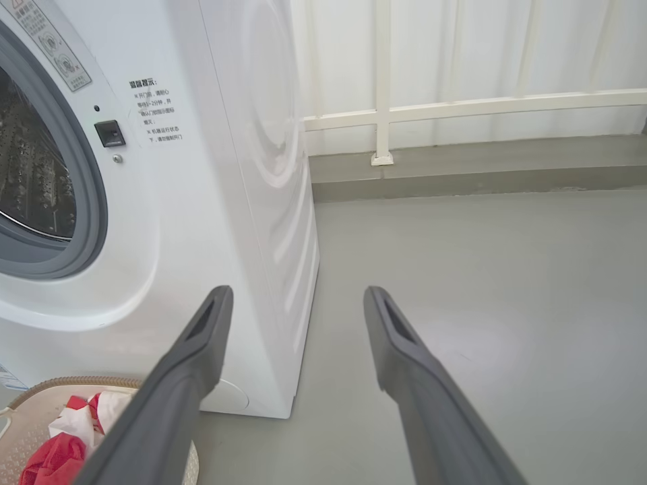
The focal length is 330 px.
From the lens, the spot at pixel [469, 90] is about 1.139 metres away.
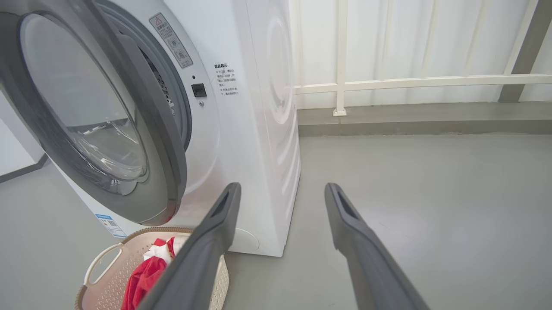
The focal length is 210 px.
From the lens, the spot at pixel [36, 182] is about 1.247 metres away.
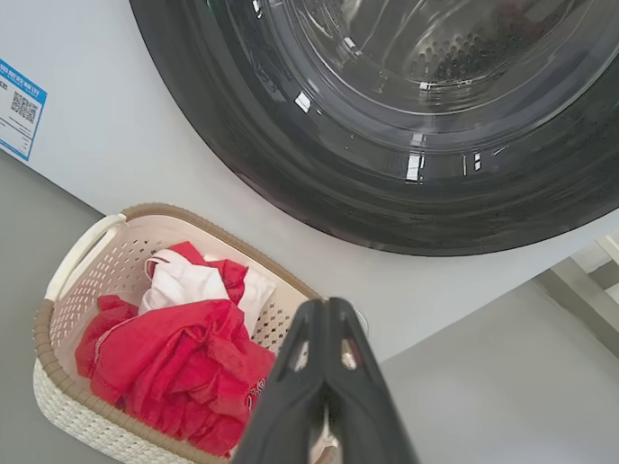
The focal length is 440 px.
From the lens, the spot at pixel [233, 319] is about 0.443 metres away.
